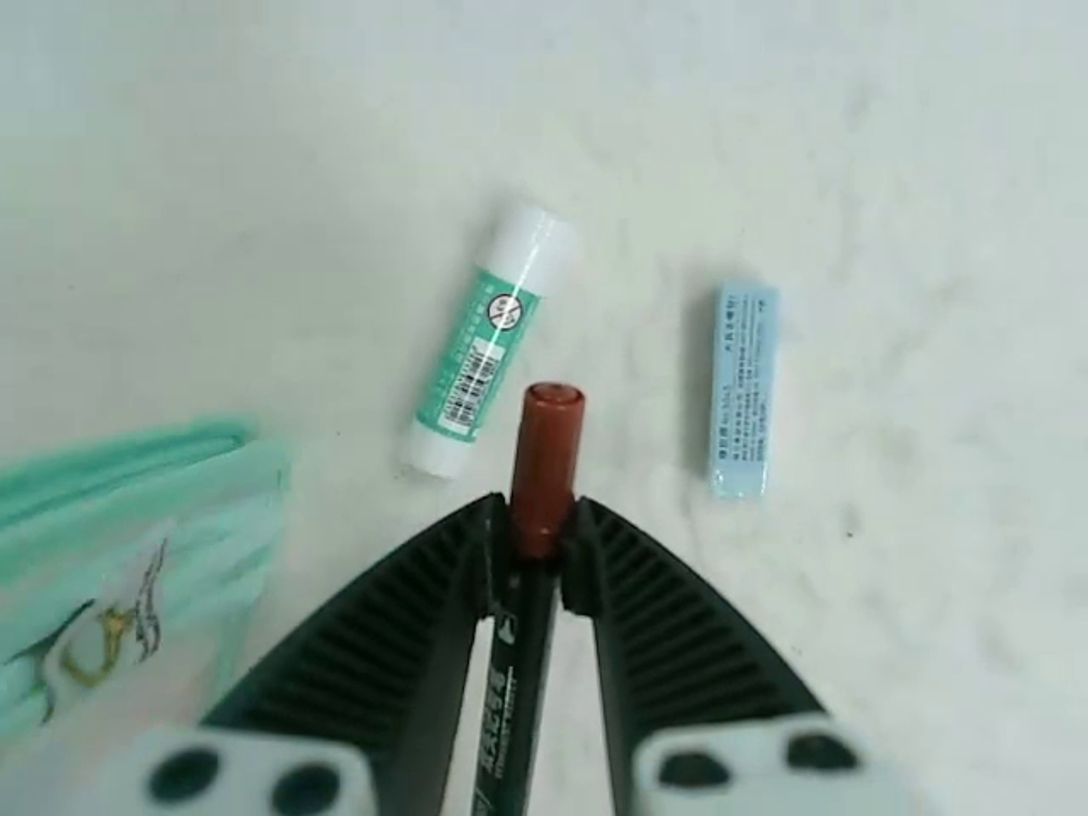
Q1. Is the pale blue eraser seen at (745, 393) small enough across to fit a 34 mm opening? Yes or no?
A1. Yes

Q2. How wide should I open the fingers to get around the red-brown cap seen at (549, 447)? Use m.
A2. 0.011 m

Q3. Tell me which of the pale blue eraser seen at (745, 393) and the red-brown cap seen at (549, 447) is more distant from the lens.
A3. The pale blue eraser

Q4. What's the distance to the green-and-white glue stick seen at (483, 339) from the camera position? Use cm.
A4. 20.9 cm

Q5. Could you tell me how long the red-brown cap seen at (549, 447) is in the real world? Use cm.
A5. 3.1 cm

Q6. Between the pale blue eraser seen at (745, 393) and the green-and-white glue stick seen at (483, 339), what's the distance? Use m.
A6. 0.073 m

